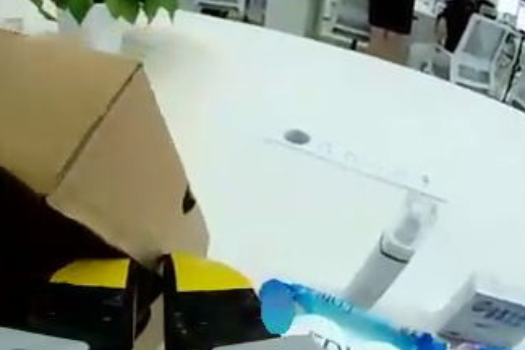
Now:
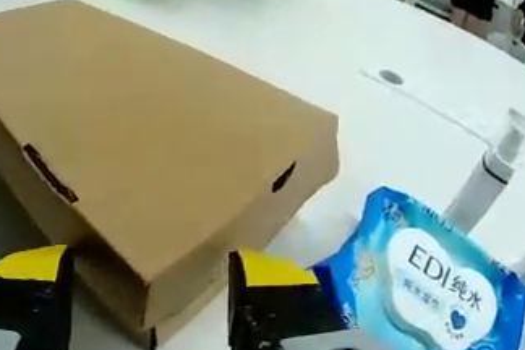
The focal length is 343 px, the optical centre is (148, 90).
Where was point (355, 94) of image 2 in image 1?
[256, 165]
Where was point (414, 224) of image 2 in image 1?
[309, 310]
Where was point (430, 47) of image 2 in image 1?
[341, 90]
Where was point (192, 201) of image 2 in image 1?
out of view
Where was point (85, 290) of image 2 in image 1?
out of view
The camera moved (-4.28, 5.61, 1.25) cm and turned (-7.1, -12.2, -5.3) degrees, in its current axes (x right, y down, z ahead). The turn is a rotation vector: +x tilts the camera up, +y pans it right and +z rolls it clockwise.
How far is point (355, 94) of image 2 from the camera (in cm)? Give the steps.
Same point in image 1: (256, 165)
Lens distortion: too large to triangulate
Depth ≈ 37.0 cm
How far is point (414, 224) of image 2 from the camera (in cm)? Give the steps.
Same point in image 1: (309, 310)
Lens distortion: too large to triangulate
Depth ≈ 17.2 cm
